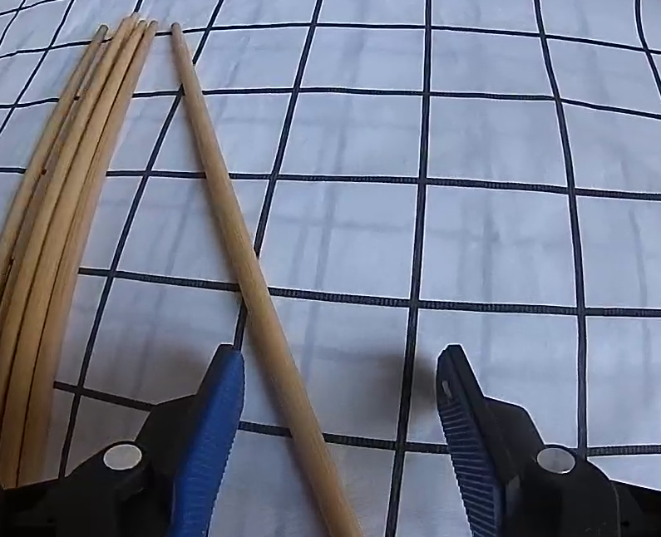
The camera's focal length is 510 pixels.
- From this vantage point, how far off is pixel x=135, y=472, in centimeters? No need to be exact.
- around 7 cm
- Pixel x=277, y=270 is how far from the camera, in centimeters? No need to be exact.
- around 15 cm
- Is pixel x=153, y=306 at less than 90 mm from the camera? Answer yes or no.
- no
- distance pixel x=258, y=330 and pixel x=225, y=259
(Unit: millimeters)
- around 26 mm
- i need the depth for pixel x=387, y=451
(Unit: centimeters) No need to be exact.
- around 12 cm
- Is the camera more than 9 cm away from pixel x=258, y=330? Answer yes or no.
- yes
